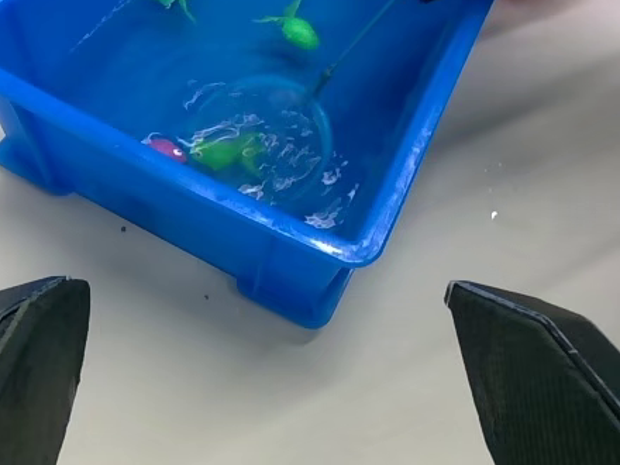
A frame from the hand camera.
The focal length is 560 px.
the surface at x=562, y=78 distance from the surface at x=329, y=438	0.275 m
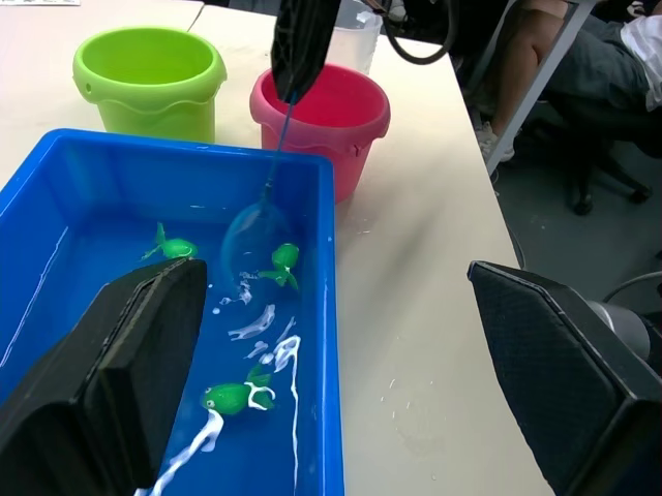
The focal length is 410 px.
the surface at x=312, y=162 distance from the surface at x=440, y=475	0.211 m
